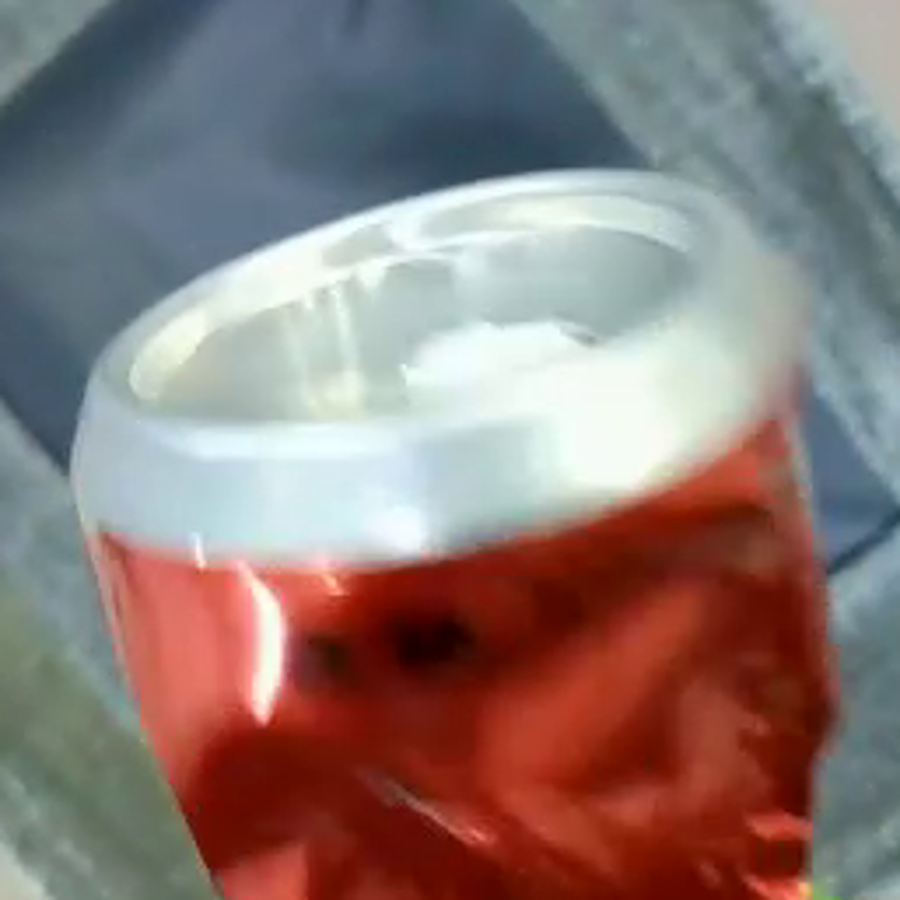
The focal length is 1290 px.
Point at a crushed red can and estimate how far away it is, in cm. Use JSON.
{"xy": [457, 548], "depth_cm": 7.4}
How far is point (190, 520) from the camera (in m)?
0.077
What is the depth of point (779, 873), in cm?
9.5
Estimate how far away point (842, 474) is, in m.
0.290
